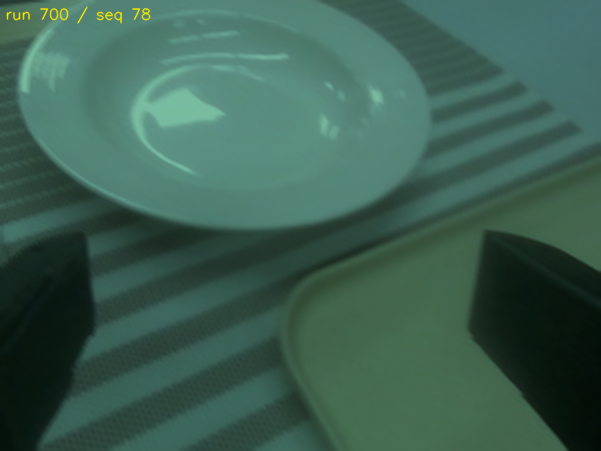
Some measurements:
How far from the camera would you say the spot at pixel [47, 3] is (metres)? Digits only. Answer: 0.360
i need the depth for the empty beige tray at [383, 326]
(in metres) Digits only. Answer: 0.210
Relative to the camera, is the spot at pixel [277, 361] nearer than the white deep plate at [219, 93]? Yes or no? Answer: Yes.
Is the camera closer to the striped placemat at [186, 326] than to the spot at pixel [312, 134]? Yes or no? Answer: Yes.
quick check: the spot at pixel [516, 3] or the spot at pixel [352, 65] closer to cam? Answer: spot at pixel [352, 65]
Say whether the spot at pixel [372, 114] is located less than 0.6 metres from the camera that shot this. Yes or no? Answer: Yes.
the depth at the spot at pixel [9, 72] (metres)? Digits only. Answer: 0.266
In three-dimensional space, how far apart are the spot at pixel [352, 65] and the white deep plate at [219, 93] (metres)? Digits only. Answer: 0.080
